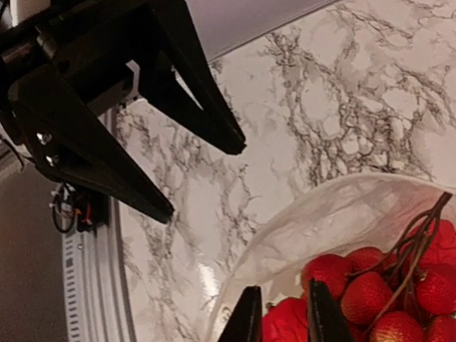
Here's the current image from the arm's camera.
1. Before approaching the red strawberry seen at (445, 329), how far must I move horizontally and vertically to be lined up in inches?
Right: 4.5 inches / down: 4.7 inches.
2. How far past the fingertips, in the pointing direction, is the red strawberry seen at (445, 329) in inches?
1.8 inches.
